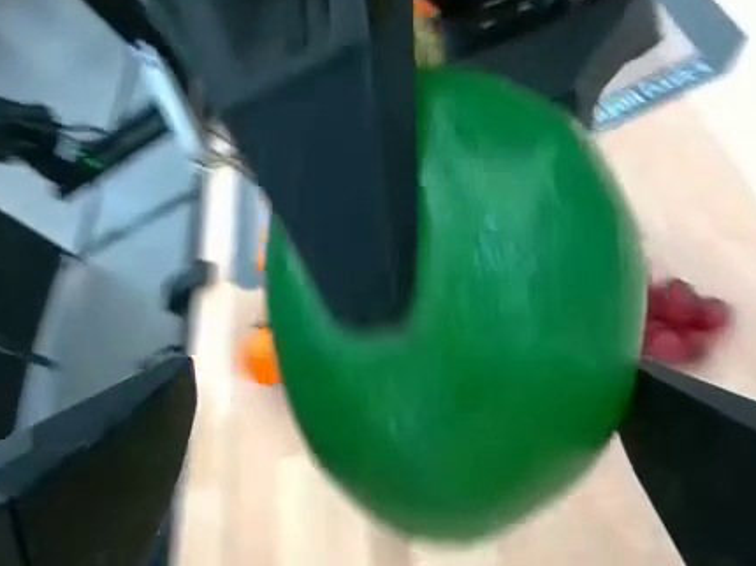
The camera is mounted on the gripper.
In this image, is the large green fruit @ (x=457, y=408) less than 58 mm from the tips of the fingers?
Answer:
Yep
